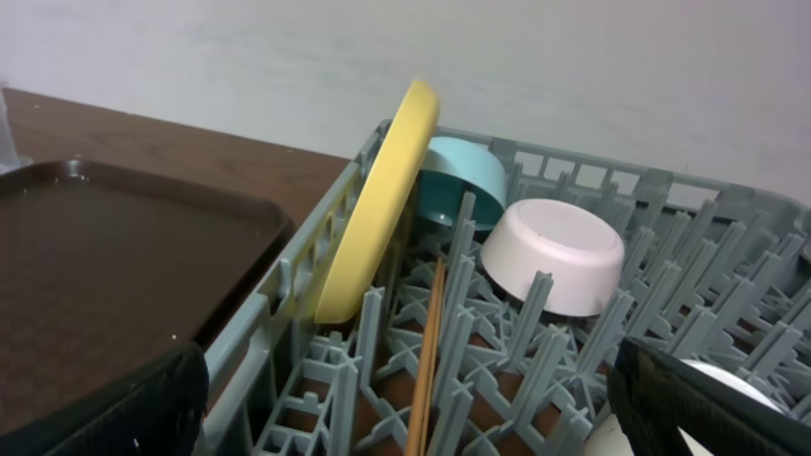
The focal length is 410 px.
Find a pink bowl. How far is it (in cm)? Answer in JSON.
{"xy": [556, 259], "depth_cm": 30.2}
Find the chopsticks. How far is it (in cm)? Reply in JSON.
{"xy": [425, 355], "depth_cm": 27.9}
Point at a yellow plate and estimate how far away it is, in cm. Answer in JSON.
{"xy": [379, 202], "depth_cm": 22.7}
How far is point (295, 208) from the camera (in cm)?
48.0
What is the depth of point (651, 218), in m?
0.497
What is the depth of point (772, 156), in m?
0.521
